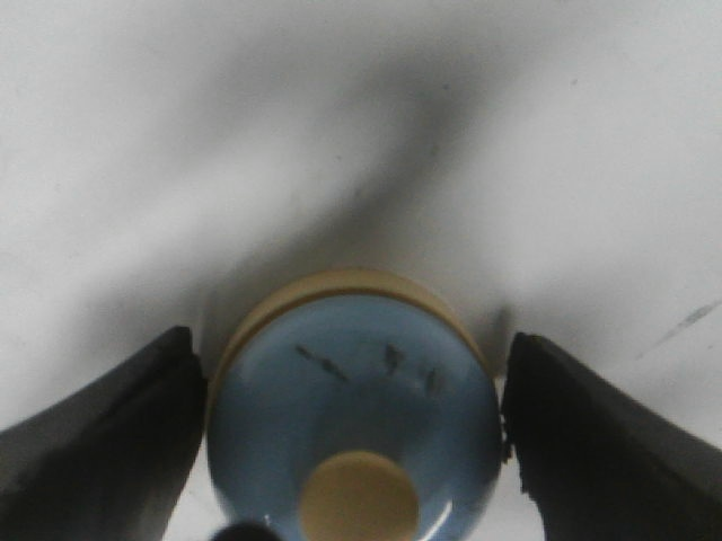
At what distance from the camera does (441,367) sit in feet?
0.328

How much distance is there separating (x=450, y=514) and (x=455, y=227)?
2.30 inches

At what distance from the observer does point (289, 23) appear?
0.116m

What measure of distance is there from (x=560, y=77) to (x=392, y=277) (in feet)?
0.186

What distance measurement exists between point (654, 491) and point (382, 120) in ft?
0.274

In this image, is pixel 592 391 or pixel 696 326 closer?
pixel 592 391

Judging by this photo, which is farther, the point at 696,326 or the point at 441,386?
the point at 696,326

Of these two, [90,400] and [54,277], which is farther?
[54,277]

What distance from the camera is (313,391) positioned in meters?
0.094

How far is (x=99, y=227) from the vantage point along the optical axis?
12.2 centimetres

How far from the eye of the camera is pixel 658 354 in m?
0.133

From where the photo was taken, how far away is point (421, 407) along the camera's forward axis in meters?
0.095

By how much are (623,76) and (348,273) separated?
74 mm

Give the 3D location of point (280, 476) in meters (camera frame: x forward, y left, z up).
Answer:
(0.093, 0.014, -0.038)

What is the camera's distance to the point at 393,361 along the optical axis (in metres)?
0.097

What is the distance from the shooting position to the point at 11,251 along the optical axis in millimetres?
122

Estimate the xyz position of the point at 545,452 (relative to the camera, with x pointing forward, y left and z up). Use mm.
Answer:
(100, -33, -37)

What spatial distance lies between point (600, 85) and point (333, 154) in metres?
0.060

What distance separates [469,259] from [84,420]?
0.083 m

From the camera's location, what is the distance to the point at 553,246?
12.7 cm

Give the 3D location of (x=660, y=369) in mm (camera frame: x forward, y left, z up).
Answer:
(133, -71, -30)
